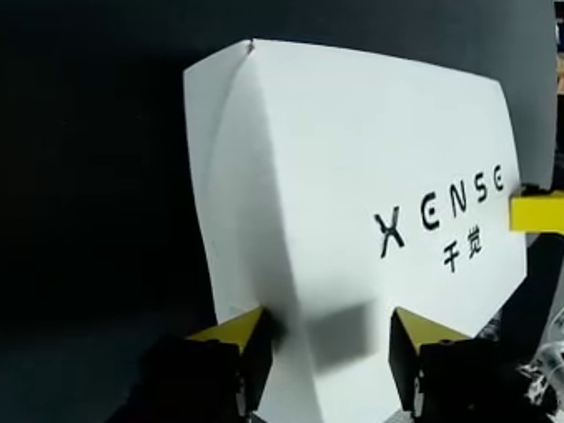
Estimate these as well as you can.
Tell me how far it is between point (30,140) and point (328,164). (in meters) 0.103
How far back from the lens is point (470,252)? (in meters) 0.153
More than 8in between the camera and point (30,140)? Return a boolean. False
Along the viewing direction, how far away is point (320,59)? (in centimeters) 9.9
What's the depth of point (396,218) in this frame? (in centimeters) 11.5
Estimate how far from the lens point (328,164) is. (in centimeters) 9.9
